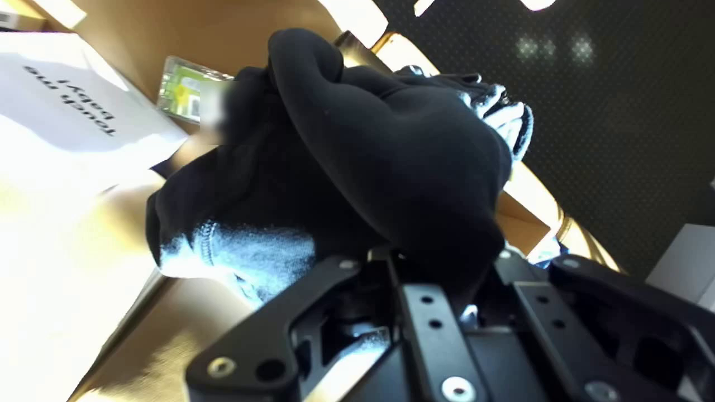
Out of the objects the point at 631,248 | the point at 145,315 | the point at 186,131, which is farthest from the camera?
the point at 631,248

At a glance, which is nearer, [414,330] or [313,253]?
[414,330]

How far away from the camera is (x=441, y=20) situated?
3.532ft

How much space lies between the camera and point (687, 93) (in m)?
1.306

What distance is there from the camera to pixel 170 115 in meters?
0.708

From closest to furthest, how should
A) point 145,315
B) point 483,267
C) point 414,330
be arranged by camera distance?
point 414,330
point 483,267
point 145,315

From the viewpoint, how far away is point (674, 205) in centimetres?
137.3

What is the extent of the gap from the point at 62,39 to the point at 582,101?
1.276 metres

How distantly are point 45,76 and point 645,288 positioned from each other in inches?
26.66

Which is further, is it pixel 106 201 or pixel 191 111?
pixel 191 111

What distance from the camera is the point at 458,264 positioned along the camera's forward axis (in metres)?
0.124

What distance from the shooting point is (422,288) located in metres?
0.104

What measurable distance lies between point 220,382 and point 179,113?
27.91 inches

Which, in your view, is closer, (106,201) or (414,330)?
(414,330)

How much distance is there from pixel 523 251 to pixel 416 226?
0.508 metres

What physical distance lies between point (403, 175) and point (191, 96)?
2.187 ft

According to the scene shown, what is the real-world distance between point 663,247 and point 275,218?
164.1 centimetres

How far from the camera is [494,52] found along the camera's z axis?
1.135 meters

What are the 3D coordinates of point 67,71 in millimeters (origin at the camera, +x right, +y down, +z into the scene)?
(-415, -186, 582)

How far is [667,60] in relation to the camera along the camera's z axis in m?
1.270

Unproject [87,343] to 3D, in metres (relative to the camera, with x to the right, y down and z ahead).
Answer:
(-0.266, 0.138, 0.401)

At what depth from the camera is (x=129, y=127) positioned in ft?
1.963

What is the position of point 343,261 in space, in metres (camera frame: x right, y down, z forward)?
(-0.005, 0.018, 0.124)
